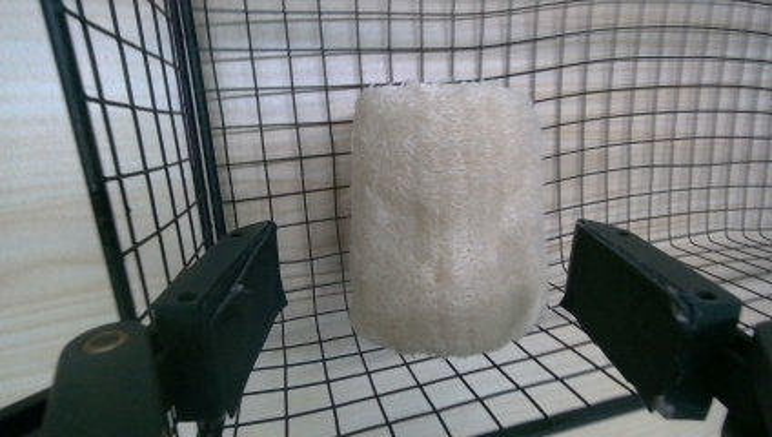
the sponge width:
2.2 in.
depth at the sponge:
4.2 in.
